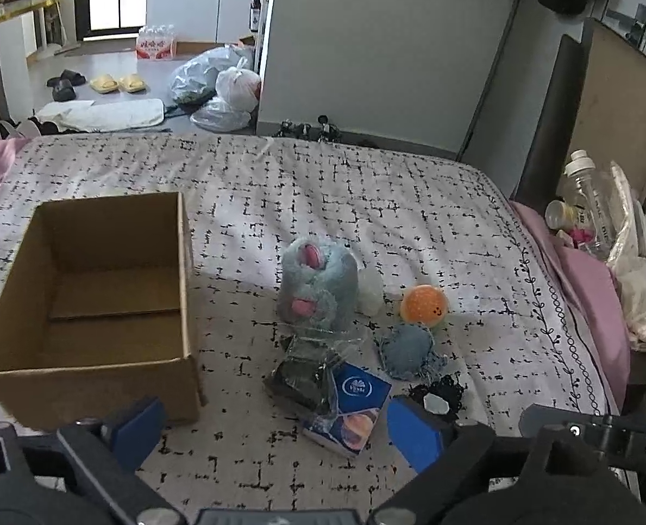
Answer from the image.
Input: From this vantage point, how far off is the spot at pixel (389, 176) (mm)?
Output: about 635 mm
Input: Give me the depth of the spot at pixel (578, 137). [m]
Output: about 0.682 m
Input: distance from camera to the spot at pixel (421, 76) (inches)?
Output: about 59.2 in
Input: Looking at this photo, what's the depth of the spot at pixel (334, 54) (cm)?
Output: about 141.9 cm
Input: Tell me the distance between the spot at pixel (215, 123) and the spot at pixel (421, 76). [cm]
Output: about 86.2 cm
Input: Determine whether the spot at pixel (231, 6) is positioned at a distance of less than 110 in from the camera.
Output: yes
